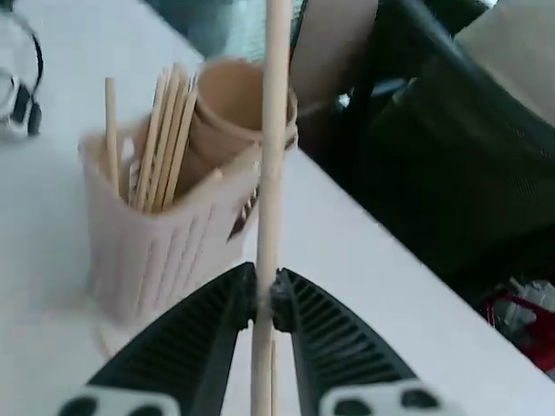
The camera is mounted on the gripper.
Range to pixel 16,360? It's about 298 mm away.
Tell me whether pixel 304,242 is closer to the camera than pixel 353,409. Return a boolean. false
Looking at this photo, what's the depth of pixel 539,389? Around 426 mm.
Which object lies further away from the lens, pixel 15,154 or pixel 335,312? Pixel 15,154, I'd say.
Give the depth of pixel 246,400 relative to the camera. Estimated at 334 mm.
